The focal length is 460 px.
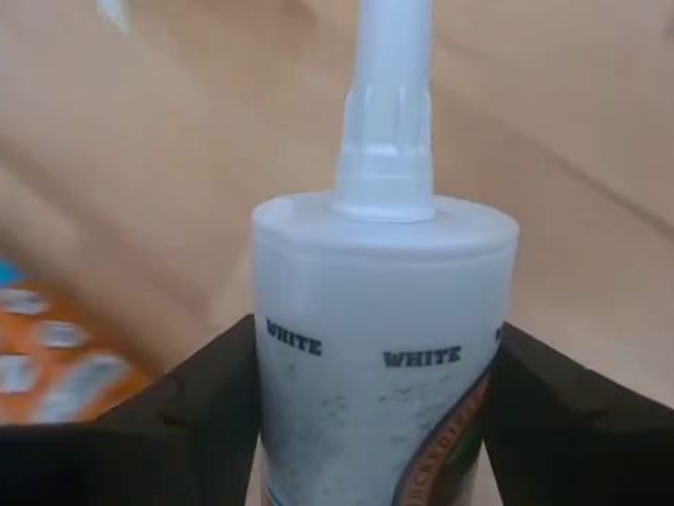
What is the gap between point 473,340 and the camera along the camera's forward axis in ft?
0.25

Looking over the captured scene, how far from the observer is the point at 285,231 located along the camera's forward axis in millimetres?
72

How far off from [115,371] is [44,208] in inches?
3.79

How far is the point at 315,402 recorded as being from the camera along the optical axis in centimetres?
7.7

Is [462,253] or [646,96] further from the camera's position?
[646,96]

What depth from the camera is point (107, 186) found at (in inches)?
8.35

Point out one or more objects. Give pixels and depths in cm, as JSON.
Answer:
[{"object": "caulk tube", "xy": [381, 357], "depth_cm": 7.2}]

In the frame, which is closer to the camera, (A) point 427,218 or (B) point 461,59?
(A) point 427,218

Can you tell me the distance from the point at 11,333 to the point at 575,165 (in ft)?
0.77

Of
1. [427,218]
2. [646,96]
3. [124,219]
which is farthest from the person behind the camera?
[124,219]

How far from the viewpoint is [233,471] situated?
0.249ft

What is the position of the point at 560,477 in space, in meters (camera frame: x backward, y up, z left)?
(-0.067, -0.032, -0.032)

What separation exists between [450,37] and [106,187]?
0.17 meters

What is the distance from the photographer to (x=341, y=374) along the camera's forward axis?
0.242 ft

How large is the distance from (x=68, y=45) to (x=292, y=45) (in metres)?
0.11

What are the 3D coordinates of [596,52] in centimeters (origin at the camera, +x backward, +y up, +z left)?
(-15.7, 6.8, -8.7)

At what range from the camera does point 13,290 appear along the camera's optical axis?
0.652 feet

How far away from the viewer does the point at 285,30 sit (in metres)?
0.18
